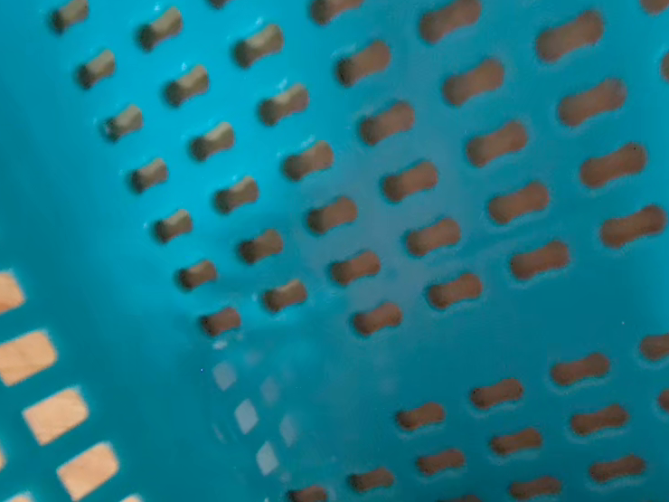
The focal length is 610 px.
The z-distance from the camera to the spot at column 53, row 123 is 126 millimetres.
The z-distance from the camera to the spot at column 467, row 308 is 99 millimetres.
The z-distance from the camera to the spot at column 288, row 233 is 111 millimetres.
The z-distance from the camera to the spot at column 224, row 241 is 117 millimetres.
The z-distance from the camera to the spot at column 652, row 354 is 87 millimetres.
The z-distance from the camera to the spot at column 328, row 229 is 108 millimetres.
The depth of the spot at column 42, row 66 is 125 millimetres.
